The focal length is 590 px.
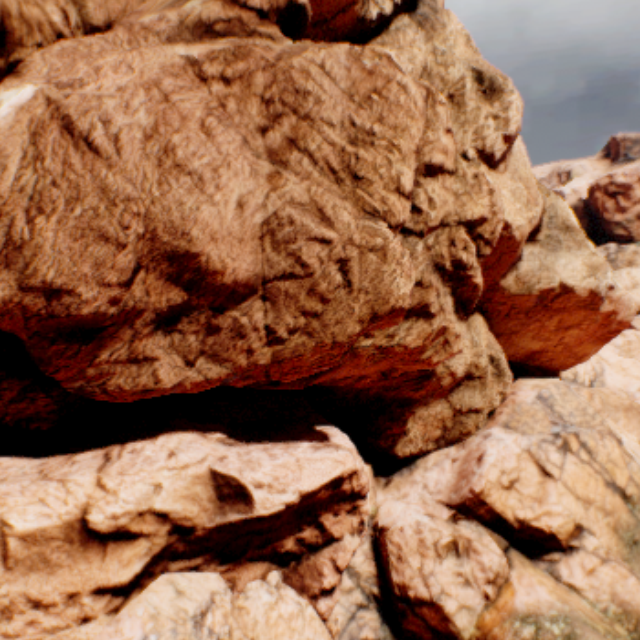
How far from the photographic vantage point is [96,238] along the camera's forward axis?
38.0 feet

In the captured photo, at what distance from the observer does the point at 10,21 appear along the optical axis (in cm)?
1249

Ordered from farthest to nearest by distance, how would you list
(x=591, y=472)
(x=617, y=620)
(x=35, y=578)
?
1. (x=591, y=472)
2. (x=617, y=620)
3. (x=35, y=578)

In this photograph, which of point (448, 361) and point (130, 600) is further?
point (448, 361)

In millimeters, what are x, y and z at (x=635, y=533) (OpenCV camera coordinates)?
(10493, 7085, 18283)

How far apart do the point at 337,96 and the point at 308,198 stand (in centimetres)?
276

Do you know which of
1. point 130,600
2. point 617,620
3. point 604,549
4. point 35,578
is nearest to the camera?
point 35,578

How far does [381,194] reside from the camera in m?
13.7

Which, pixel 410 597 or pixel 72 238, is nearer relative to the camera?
pixel 72 238

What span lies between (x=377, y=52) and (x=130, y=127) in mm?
6370

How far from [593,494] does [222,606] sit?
12.0 meters

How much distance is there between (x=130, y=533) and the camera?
12.3 m

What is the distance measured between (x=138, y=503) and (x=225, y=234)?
19.1ft

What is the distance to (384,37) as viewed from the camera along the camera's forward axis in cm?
1932

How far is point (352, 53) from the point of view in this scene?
14.5 meters

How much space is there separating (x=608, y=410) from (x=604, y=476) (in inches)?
220

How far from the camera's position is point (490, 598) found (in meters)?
16.1

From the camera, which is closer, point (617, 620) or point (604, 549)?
point (617, 620)

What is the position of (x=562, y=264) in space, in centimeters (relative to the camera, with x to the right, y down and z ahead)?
(859, -193, 2012)

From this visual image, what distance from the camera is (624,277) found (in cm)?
4047

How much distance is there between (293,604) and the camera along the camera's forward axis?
1588cm

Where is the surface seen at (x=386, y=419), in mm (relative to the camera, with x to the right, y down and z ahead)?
(2413, 3549, 20323)

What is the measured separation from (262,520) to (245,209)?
7.09 metres
